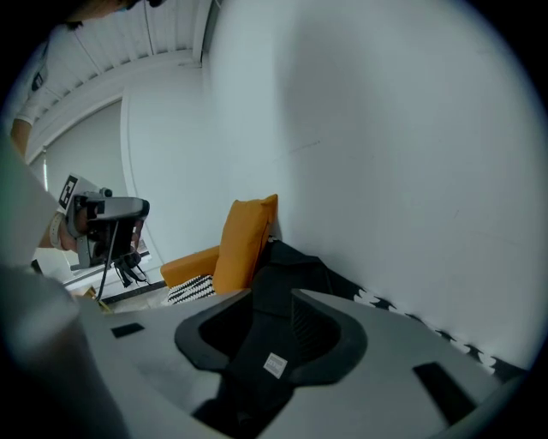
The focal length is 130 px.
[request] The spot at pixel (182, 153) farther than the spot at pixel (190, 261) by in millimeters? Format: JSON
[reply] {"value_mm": 308}
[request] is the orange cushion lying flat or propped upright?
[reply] it's propped upright, leaning a little.
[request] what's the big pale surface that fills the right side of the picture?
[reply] it's a plain white wall.
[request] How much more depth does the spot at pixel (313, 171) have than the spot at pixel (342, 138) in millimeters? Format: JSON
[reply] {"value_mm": 82}
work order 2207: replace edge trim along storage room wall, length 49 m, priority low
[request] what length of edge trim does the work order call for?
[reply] it calls for 49 m of edge trim.
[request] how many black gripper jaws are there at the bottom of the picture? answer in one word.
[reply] two
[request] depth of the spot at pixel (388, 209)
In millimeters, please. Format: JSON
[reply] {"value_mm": 155}
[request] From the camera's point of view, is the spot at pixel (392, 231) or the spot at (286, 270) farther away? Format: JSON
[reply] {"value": "spot at (286, 270)"}
